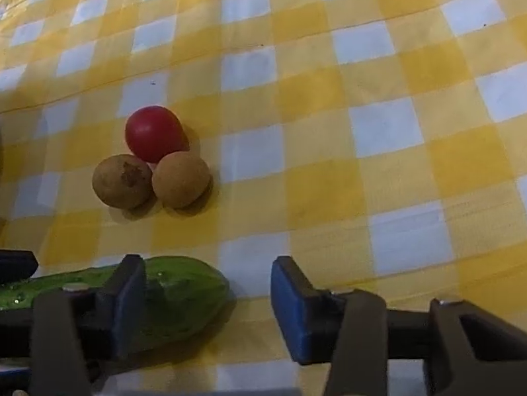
To get the cucumber onto the small brown speckled round fruit at [182, 179], is the required image direction down or up?
up
Would the gripper, opening to 6 centimetres, be too small for the small brown speckled round fruit at [182, 179]? Return a boolean.
false
Does the small brown speckled round fruit at [182, 179] have to shift right or left so it's in the horizontal middle of the photo?
right
